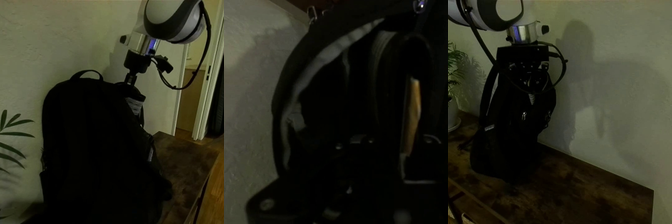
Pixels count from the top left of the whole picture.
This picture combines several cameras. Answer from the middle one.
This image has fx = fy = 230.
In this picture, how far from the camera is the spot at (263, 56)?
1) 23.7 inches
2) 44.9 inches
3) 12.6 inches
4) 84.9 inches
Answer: 3)
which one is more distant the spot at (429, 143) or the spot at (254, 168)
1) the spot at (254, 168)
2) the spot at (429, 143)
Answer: 1)
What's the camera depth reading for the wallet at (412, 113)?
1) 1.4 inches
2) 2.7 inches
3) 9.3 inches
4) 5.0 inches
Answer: 4)
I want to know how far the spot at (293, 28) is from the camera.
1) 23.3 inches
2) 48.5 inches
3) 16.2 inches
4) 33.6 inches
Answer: 3)
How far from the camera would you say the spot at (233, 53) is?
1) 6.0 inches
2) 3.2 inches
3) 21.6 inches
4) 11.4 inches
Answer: 4)
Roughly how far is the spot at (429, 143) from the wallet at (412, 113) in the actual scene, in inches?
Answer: 0.7 inches
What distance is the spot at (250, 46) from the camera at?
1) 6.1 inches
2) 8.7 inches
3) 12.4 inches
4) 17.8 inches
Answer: 3)
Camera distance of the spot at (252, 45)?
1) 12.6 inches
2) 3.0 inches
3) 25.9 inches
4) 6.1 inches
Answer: 1)
